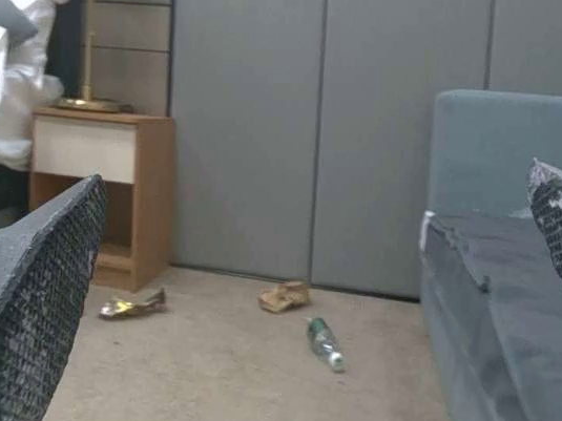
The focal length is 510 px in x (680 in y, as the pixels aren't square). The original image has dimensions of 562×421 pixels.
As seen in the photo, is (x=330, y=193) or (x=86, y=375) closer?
(x=86, y=375)

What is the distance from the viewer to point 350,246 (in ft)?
5.514

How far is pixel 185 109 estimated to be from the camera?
1.720 m

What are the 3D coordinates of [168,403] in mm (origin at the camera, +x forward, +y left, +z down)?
(1028, 223, 287)

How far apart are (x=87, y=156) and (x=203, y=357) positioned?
605 millimetres

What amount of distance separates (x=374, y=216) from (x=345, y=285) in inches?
7.78

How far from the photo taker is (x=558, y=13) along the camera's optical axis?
1468 millimetres

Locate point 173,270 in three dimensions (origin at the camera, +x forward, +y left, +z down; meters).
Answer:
(1.744, 0.363, 0.151)

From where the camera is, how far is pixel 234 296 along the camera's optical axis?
1.560 meters

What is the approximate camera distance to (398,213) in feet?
5.369

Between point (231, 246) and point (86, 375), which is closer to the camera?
point (86, 375)

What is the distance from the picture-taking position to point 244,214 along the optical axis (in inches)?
68.25

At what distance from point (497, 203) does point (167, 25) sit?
111.1cm

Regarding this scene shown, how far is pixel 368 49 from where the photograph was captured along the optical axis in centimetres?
158.5

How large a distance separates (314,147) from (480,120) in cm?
51.6

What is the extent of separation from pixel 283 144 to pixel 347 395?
0.738 metres

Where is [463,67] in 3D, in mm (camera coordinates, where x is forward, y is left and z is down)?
(1538, -553, -325)

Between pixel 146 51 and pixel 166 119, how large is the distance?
19.9 cm

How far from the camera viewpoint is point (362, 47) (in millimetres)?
1588

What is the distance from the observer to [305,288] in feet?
5.312
